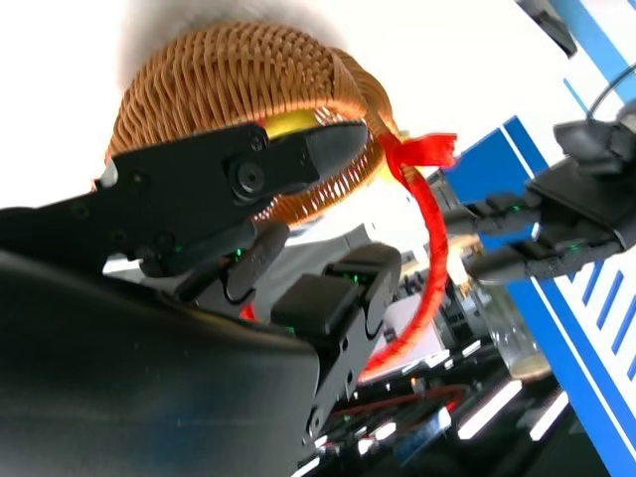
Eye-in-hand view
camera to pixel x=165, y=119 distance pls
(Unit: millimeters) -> 200
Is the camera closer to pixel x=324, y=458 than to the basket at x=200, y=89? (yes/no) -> no
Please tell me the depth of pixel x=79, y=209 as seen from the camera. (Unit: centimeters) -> 6.6
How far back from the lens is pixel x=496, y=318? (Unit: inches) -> 61.3
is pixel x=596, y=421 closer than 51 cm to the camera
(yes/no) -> no
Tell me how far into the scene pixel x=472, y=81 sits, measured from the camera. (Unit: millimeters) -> 457
